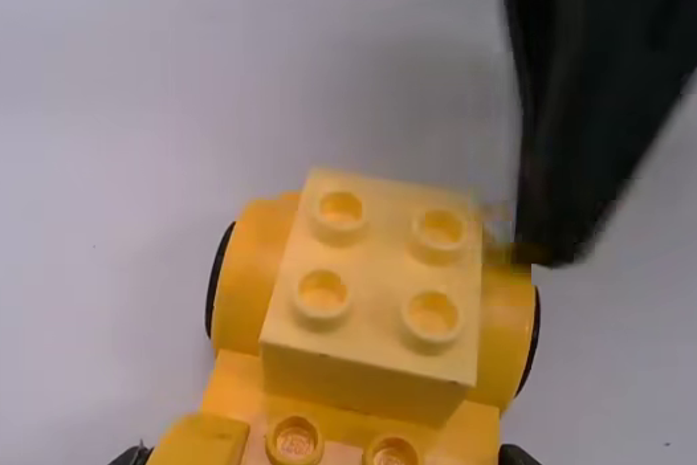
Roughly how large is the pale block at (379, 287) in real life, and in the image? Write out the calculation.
Real size ≈ 3.7 cm
Endpoints: (360, 409), (397, 183)
Apparent size = √((397 - 360)² + (409 - 183)²) = 229 px
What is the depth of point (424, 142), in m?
0.151
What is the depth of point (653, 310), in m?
0.125
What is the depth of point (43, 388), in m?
0.107
